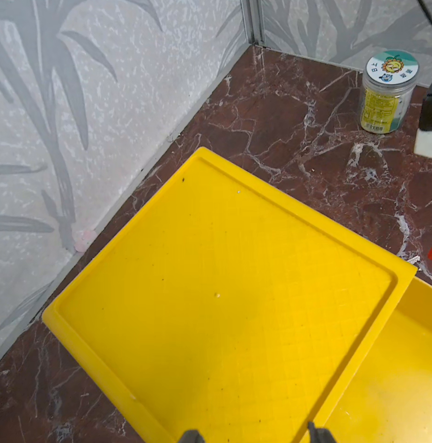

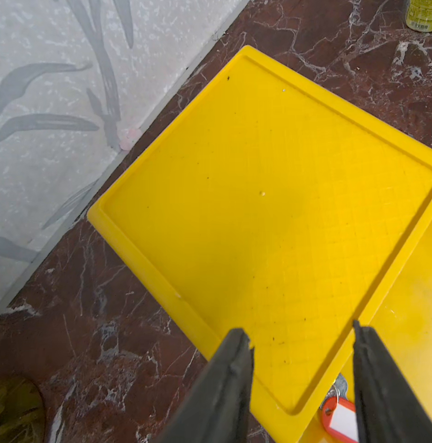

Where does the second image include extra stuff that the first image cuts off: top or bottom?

bottom

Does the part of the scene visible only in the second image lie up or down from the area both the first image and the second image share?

down

